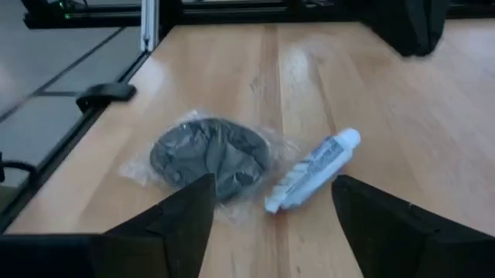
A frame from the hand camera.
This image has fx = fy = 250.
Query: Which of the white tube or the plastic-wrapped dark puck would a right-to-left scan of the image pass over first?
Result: the white tube
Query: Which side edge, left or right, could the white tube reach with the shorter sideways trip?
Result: right
